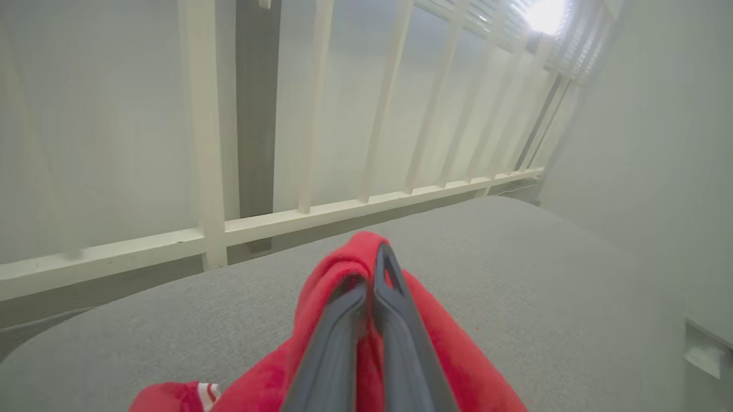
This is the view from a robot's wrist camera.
A string stretched from the point at 164,376 to the seat at 515,274 would measure 38.0 cm.
In camera coordinates, the seat at 515,274 has a depth of 35.8 cm.
The point at 172,361 appears at a camera distance of 21.9 cm.
The range from the camera to the point at 91,336 is 23.2 cm.
Judging by eye, the point at 550,313 is 30.8 cm from the camera.
